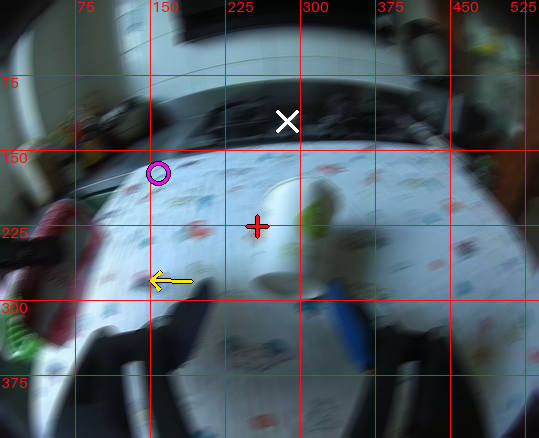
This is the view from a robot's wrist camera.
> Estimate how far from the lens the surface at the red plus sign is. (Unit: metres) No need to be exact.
about 0.24 meters
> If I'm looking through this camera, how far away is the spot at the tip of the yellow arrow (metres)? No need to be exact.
about 0.19 meters
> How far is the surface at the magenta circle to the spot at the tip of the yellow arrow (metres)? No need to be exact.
about 0.27 meters
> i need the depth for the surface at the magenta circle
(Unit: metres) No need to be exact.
about 0.38 meters
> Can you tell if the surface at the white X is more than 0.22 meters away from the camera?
yes
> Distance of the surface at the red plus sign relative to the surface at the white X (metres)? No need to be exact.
about 0.39 meters
